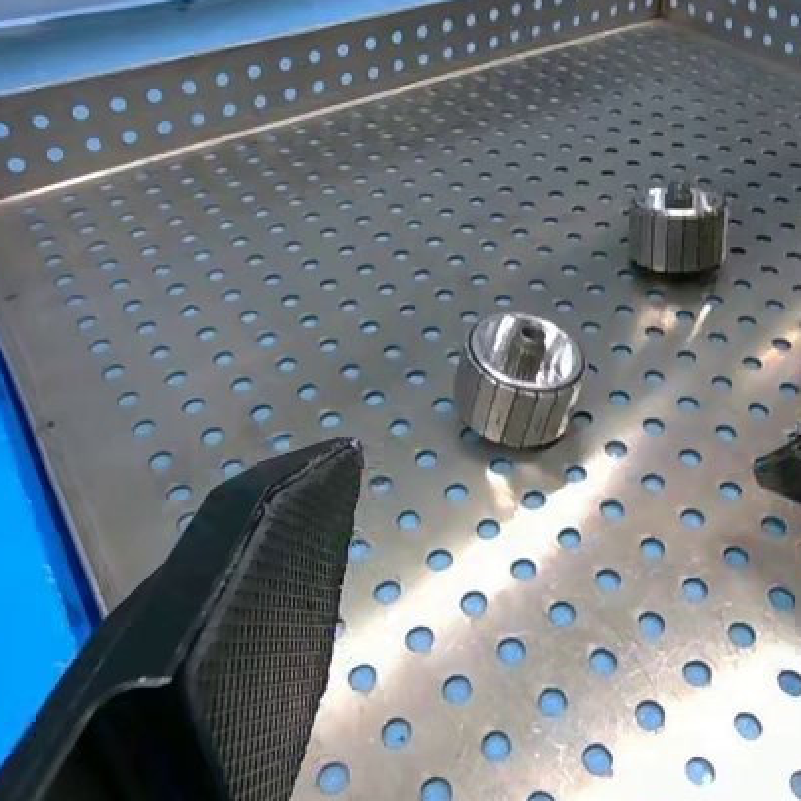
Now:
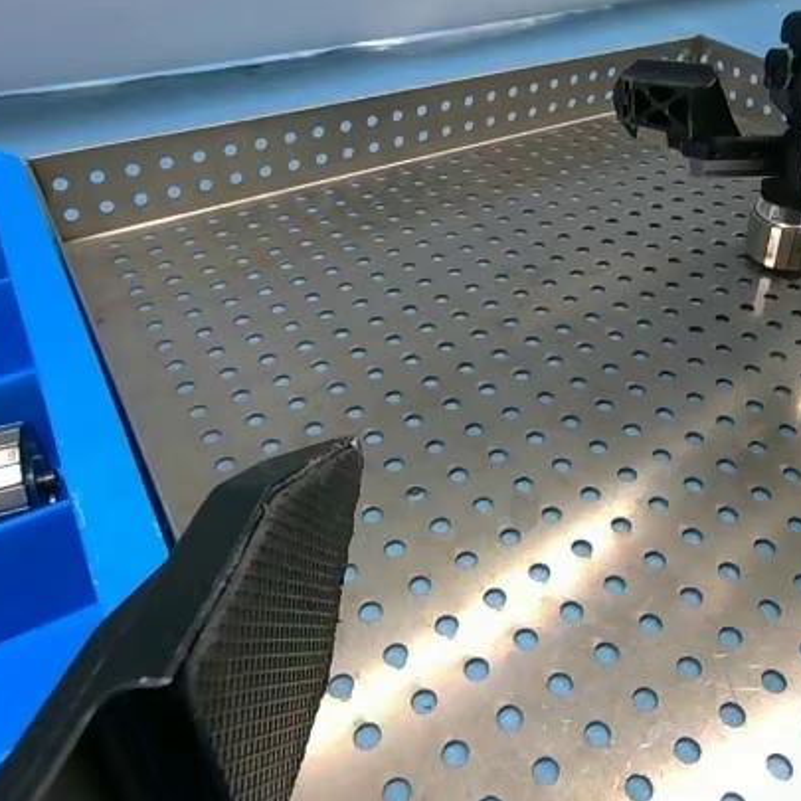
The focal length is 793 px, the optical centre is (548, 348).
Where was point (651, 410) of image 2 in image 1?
[639, 373]
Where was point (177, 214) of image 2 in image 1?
[99, 170]
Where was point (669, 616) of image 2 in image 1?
[672, 612]
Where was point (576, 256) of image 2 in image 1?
[548, 201]
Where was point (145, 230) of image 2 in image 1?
[64, 190]
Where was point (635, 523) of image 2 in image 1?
[628, 505]
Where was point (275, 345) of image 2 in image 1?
[215, 317]
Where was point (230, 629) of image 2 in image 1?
on the gripper
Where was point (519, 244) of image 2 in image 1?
[484, 190]
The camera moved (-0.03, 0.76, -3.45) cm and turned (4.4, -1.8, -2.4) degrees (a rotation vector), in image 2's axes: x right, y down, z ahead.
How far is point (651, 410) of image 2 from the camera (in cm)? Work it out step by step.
In image 1: (639, 373)
Lens distortion: small
With the camera's turn undone = (639, 373) rotated by (-4.4, 1.8, 2.4) degrees = (663, 439)
Disparity in y = 439 - 410 = 29 px
Pixels from centre = 439 - 348 = 91 px
Depth = (focal length × move down - pixels from centre × move ahead) / disparity = (793 × 0.76 - 91 × (-3.45)) / 29 = (602.68 - (-313.95)) / 29 = 916.63 / 29 = 31.6 cm
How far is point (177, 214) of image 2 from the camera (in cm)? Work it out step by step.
In image 1: (99, 170)
Lens distortion: small
With the camera's turn undone = (99, 170) rotated by (-4.4, 1.8, 2.4) degrees = (144, 218)
Disparity in x = 144 - 177 = -33 px
Pixels from centre = 144 - 548 = -404 px
Depth = (focal length × move right - pixels from centre × move ahead) / disparity = (793 × (-0.03) - (-404) × (-3.45)) / (-33) = (-23.79 - 1393.8) / (-33) = -1417.59 / (-33) = 43.0 cm
